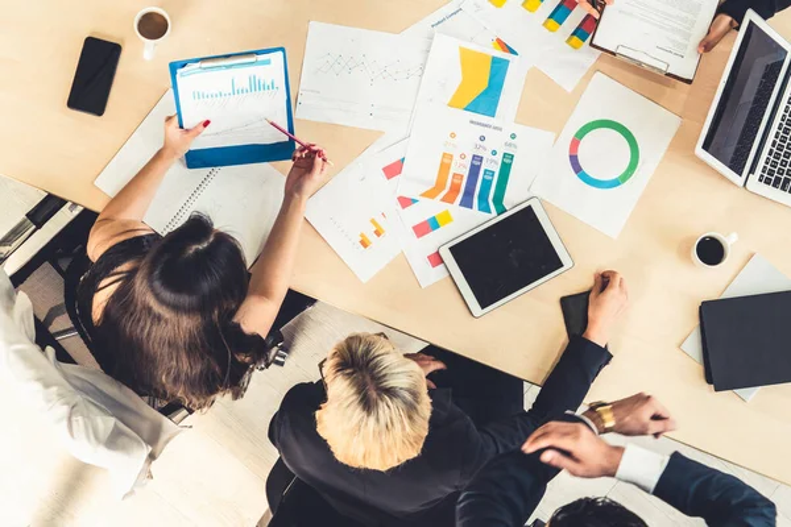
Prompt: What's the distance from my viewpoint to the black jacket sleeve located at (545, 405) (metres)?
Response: 1.947

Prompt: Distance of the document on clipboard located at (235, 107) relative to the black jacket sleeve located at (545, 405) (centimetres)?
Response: 89.8

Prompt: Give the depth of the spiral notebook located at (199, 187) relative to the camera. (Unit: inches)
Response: 77.3

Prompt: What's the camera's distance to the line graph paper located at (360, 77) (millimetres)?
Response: 1973

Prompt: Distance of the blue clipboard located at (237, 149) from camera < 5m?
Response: yes

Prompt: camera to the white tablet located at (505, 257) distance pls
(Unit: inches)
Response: 75.8

